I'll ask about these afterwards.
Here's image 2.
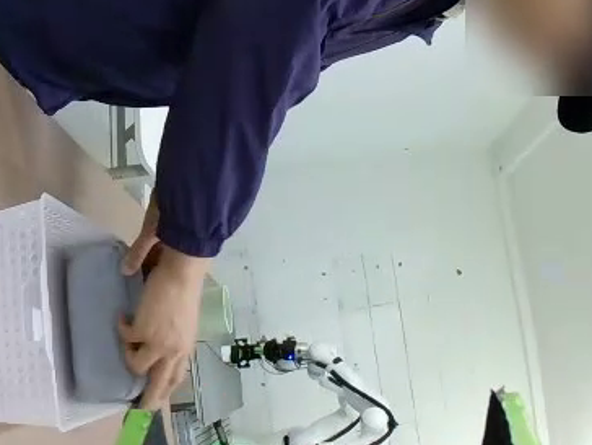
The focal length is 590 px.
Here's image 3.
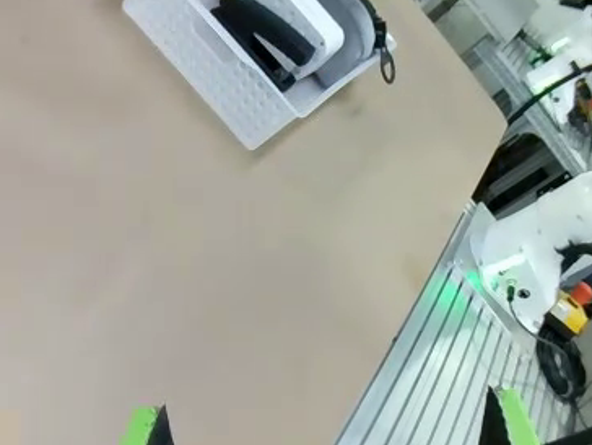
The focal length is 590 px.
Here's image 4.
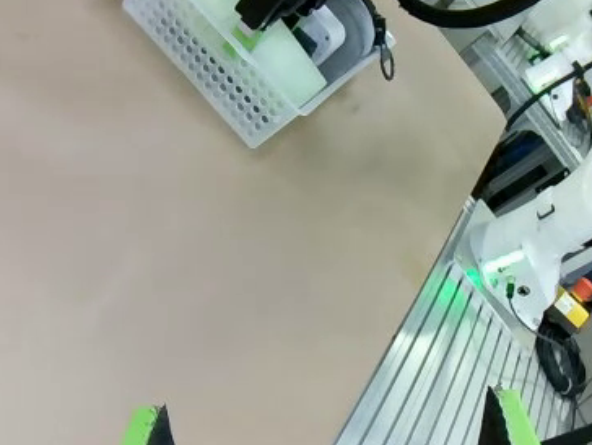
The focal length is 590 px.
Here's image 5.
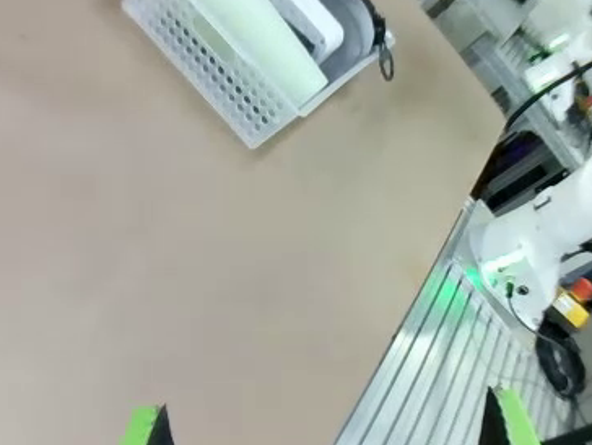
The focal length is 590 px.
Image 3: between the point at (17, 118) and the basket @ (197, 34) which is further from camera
The farther one is the basket @ (197, 34).

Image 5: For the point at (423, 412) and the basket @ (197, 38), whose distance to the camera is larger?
The point at (423, 412) is farther.

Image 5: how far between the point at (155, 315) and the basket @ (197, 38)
I get 0.8 ft.

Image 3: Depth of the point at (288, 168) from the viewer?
Around 1.9 ft.

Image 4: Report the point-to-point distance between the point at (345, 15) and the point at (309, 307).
Around 1.1 ft, point to point.

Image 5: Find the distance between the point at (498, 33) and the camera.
Roughly 6.7 ft.

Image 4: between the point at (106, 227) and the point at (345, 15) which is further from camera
The point at (345, 15) sits farther back.

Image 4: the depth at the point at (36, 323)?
Depth: 1.1 ft.

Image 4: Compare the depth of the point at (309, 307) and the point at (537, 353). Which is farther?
That's the point at (537, 353).

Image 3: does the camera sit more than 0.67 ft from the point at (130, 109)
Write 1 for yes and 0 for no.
1

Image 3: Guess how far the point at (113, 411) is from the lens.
1.1 ft from the camera.

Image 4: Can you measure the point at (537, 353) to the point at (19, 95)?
Straight line: 3.2 ft.

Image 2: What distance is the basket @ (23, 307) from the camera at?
Approximately 1.6 ft.

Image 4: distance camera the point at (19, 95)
It's 1.4 ft away.

